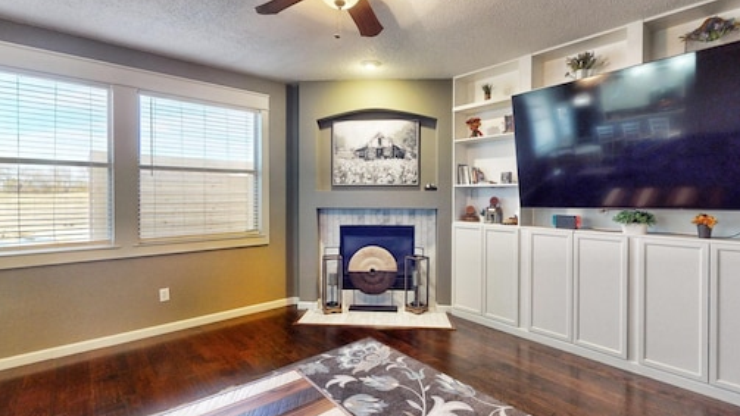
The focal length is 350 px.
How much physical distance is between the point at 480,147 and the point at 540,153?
36.1 inches

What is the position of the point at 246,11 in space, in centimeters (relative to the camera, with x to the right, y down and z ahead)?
(-87, -139, 245)

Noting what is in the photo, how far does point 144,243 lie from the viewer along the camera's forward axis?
3314 millimetres

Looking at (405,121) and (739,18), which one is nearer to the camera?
(739,18)

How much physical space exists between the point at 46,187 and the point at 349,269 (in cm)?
273

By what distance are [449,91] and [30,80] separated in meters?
3.74

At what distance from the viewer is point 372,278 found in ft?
12.5

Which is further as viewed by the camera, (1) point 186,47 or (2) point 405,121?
(2) point 405,121

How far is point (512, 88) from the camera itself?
3.57 meters

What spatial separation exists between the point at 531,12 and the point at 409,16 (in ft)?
2.83

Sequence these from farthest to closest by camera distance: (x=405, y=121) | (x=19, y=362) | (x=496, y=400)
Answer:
(x=405, y=121)
(x=19, y=362)
(x=496, y=400)

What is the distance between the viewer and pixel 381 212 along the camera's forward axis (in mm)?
4181

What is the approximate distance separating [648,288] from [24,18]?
198 inches

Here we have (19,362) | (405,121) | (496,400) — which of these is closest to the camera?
(496,400)

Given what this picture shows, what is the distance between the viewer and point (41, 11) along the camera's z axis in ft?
8.24

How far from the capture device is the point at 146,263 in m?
3.32

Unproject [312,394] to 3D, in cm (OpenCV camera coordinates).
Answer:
(-30, 99, 192)

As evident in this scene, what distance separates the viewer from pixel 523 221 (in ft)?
10.9

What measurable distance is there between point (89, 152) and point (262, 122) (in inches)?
63.1

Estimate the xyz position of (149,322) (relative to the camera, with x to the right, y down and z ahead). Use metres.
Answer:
(-2.03, 1.05, 3.33)

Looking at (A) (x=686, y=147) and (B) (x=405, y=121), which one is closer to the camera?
(A) (x=686, y=147)

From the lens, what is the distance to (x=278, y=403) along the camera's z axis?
6.07 feet

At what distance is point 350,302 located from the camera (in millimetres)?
4165
